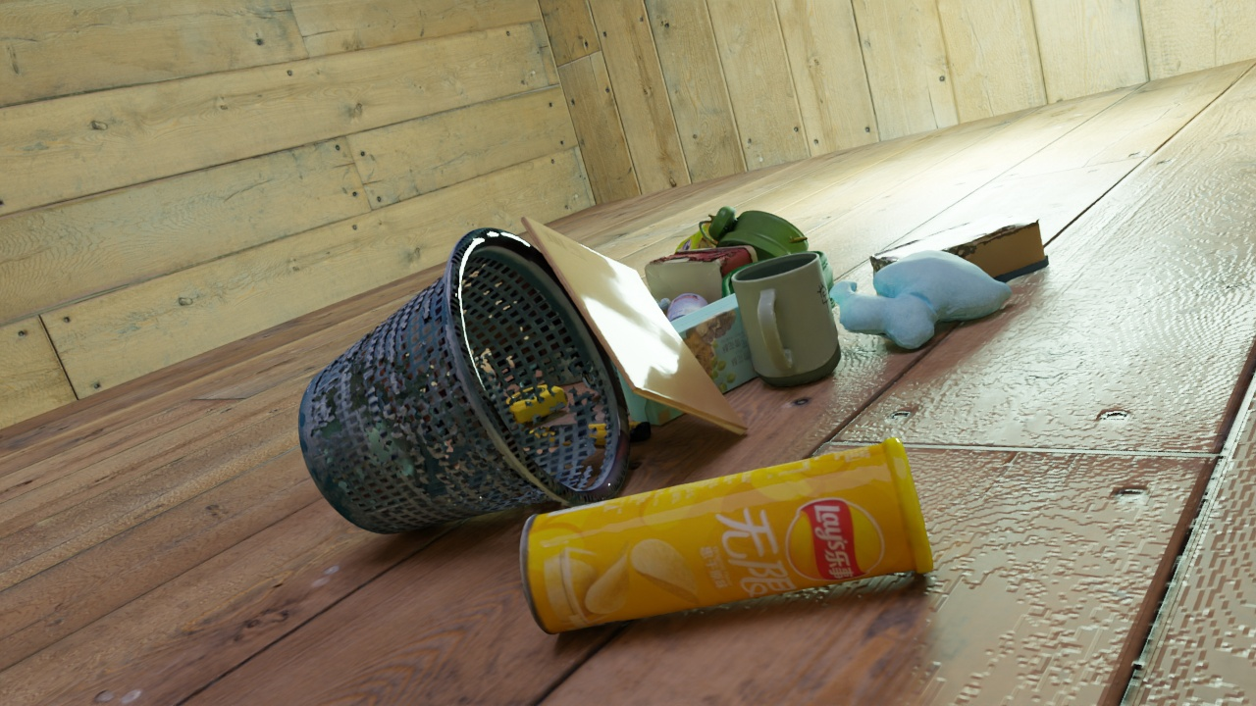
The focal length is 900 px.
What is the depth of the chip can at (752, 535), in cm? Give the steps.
Opposite edges: (523, 590), (919, 504)
Real size across the view ~ 22.2 cm
Apparent size = sqrt((919 - 523)**2 + (590 - 504)**2) = 405 px
Distance from the camera = focal length * real size / apparent size = 900 * 22.2 / 405 = 49.3 cm
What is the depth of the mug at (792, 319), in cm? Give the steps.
Opposite edges: (772, 258), (804, 384)
Real size across the view ~ 11.8 cm
Apparent size = sqrt((804 - 772)**2 + (384 - 258)**2) = 130 px
Distance from the camera = focal length * real size / apparent size = 900 * 11.8 / 130 = 81.7 cm
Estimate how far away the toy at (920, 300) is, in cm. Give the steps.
Opposite edges: (844, 329), (987, 273)
Real size across the view ~ 14.6 cm
Apparent size = sqrt((987 - 844)**2 + (329 - 273)**2) = 154 px
Distance from the camera = focal length * real size / apparent size = 900 * 14.6 / 154 = 85.3 cm
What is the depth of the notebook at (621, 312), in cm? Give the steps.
Opposite edges: (523, 218), (745, 432)
Real size across the view ~ 25.3 cm
Apparent size = sqrt((745 - 523)**2 + (432 - 218)**2) = 308 px
Distance from the camera = focal length * real size / apparent size = 900 * 25.3 / 308 = 73.9 cm
